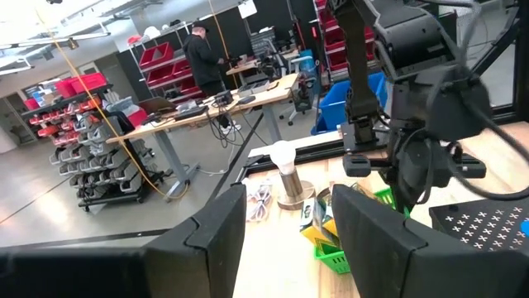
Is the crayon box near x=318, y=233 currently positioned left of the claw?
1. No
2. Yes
1
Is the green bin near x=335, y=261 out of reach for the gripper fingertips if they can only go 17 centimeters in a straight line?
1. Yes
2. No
1
